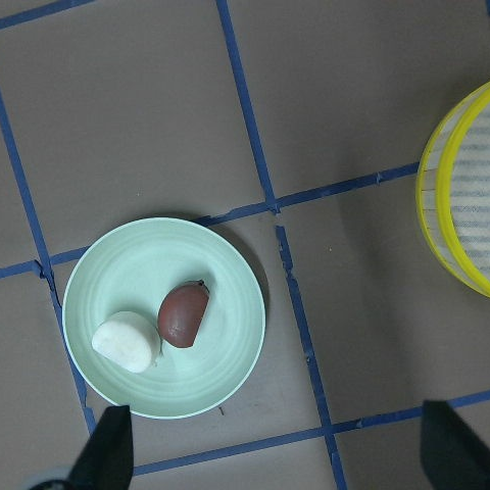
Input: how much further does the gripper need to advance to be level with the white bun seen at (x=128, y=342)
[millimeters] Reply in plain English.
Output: The axial distance from the jaws to the white bun seen at (x=128, y=342) is 289 mm.
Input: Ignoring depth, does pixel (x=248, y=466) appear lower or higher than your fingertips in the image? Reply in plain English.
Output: Pixel (x=248, y=466) is lower in the image.
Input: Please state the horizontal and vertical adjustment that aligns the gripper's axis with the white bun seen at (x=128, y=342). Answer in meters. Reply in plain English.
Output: To line the gripper up with the white bun seen at (x=128, y=342) in its own frame, it should move 0.119 m to the left and 0.068 m down.
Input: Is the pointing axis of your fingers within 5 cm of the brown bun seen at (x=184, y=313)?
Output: No.
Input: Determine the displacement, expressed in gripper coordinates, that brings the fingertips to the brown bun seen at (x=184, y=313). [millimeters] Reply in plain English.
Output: The TCP reaches the brown bun seen at (x=184, y=313) after a tool-frame translation of 64 mm to the left, 38 mm down and 284 mm forward.
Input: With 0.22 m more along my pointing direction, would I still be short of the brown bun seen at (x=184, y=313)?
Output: Yes.
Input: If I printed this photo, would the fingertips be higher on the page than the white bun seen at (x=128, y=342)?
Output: No.
